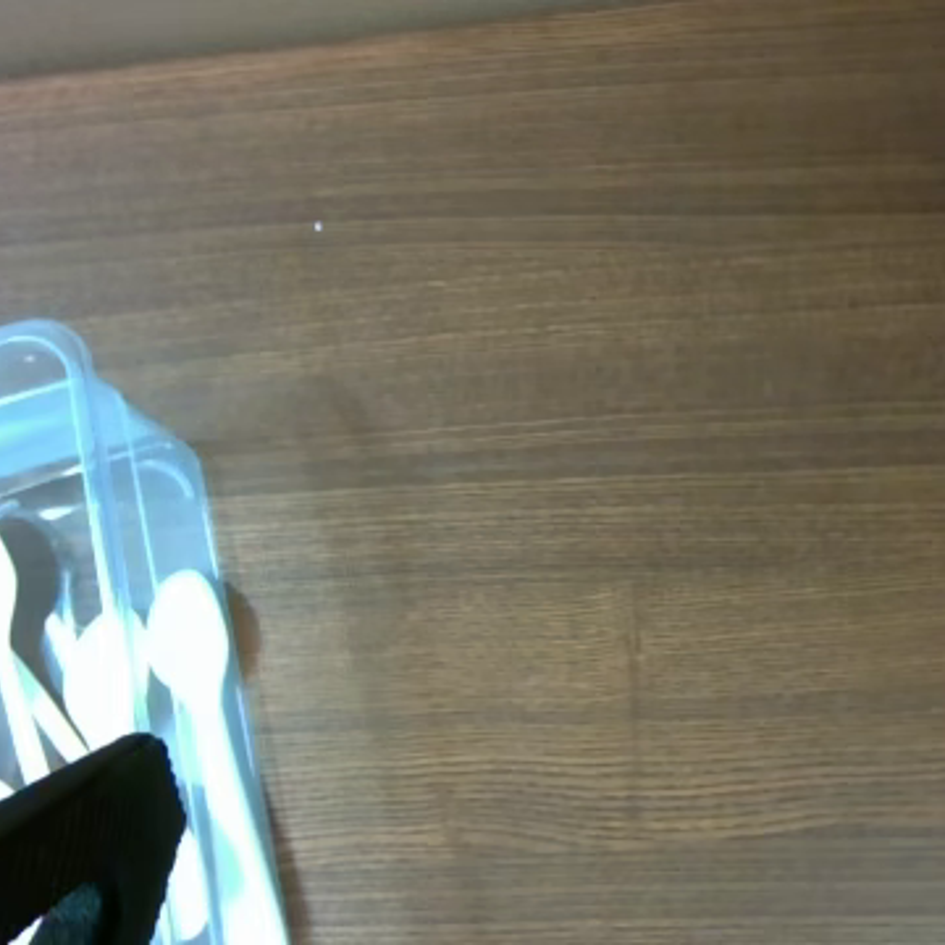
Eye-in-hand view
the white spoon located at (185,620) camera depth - 34.2 centimetres.
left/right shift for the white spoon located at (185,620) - Left by 16.4 centimetres.
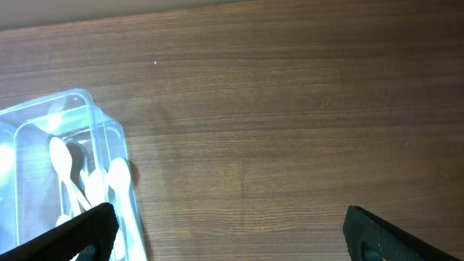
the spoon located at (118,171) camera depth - 34.2 centimetres.
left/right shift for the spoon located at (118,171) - Left by 16.4 centimetres.
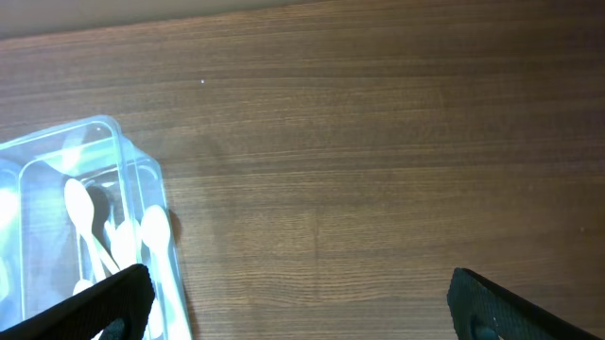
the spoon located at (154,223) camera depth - 34.2 centimetres.
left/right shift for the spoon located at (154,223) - Left by 16.4 centimetres.
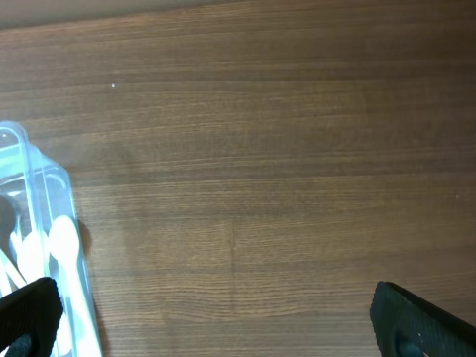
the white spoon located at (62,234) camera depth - 34.2 centimetres.
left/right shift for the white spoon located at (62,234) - Left by 16.4 centimetres.
